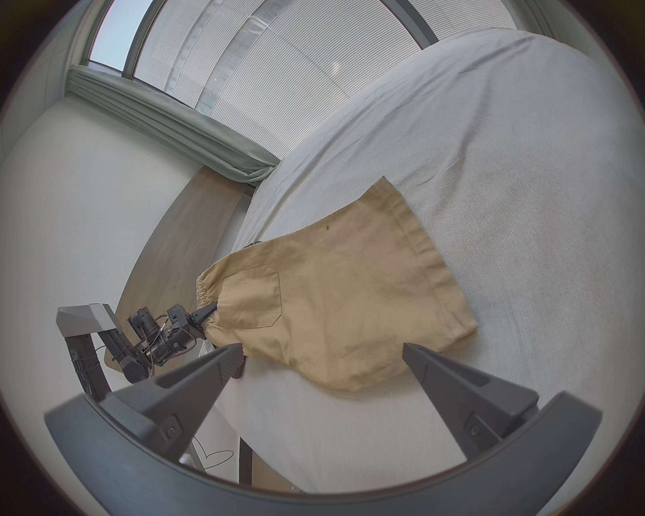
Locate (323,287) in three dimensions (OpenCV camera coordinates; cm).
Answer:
(0.2, 4.4, 26.6)

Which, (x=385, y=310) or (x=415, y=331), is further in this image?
(x=385, y=310)

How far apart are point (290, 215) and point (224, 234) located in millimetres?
825

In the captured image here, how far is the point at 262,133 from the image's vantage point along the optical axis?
1.097 metres

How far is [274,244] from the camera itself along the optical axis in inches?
13.09

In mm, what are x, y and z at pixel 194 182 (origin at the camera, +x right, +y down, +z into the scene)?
(-906, -539, 1011)

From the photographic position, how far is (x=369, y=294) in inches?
8.37

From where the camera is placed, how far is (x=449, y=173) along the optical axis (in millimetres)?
193

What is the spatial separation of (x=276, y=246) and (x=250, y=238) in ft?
1.616

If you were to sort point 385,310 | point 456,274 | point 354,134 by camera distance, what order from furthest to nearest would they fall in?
point 354,134 → point 385,310 → point 456,274

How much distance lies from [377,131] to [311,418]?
1.987 feet

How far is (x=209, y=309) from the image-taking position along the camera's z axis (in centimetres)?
32.6

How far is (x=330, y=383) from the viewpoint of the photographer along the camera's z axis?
0.185 meters

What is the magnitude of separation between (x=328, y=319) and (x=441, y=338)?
5.69 inches

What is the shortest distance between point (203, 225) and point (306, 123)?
99.0 centimetres

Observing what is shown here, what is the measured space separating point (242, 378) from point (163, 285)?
0.740m

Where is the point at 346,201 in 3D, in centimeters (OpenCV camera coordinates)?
(5.1, -11.5, 34.5)

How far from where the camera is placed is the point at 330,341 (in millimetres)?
215

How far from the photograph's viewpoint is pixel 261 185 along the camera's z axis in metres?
1.194

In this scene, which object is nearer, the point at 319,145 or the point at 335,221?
the point at 335,221

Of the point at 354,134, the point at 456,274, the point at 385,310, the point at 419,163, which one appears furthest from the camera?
the point at 354,134

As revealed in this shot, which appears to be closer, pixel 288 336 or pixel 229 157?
pixel 288 336

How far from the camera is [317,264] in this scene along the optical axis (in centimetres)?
29.3
